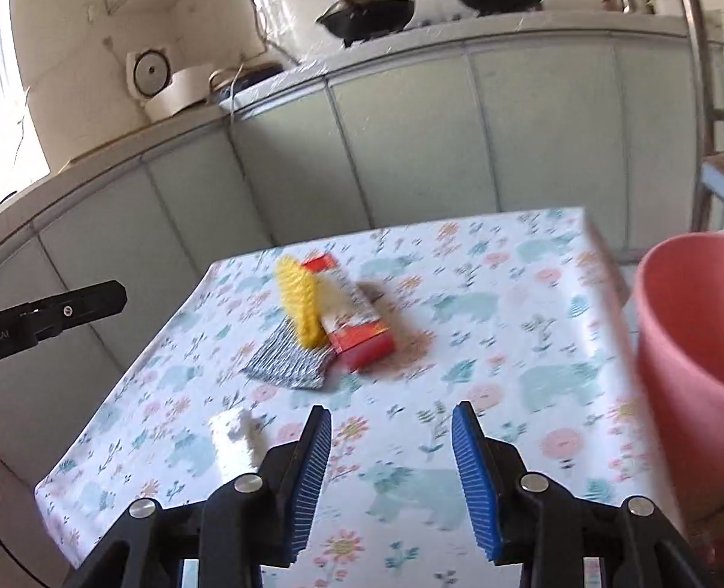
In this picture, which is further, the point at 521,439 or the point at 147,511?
the point at 521,439

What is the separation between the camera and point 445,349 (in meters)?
0.266

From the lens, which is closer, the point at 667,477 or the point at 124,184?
the point at 667,477

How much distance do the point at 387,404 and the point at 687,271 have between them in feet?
1.031

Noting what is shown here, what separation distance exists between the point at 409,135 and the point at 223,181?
58.5 cm

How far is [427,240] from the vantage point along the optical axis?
406mm

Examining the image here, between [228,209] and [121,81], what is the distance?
3.055ft

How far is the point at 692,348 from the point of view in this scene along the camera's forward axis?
11.31 inches

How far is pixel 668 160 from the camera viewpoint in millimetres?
717

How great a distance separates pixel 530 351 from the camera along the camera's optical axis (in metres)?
0.235

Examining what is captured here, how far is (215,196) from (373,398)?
0.994m

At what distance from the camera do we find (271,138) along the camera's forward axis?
1.070m

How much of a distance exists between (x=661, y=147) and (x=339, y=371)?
1.049 metres

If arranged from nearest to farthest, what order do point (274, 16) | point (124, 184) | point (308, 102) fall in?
point (124, 184)
point (308, 102)
point (274, 16)

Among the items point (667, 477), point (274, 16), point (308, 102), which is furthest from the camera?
point (274, 16)

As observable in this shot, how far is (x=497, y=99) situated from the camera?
82.2cm

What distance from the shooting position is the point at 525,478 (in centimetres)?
7.2

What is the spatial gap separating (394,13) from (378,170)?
1.828 feet

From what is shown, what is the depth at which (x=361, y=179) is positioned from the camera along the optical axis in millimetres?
1077

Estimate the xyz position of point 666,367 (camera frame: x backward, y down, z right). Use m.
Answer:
(-0.174, 0.044, 0.195)

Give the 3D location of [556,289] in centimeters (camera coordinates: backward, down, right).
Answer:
(-27.7, -0.6, 16.1)

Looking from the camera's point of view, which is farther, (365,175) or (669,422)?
(365,175)

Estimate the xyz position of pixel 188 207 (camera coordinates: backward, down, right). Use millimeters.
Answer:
(-945, -250, -492)
